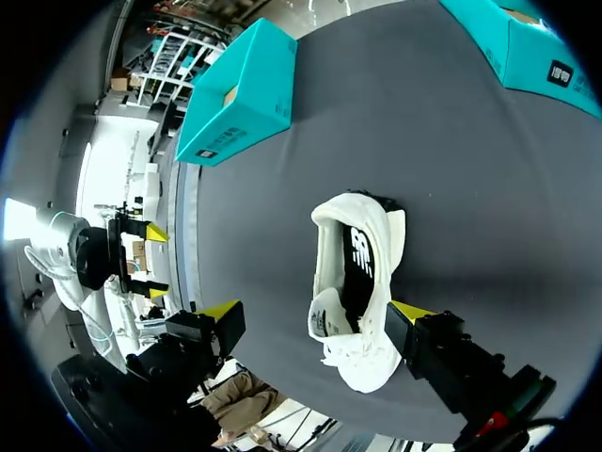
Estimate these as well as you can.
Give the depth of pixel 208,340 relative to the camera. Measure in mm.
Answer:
63 mm
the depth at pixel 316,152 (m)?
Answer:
0.322 m
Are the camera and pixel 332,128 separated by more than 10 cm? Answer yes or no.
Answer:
Yes
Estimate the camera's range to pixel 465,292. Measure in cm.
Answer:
19.1 cm
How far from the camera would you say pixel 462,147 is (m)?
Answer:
0.186 m
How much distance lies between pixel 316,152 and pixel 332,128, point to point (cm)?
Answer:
5.0 cm
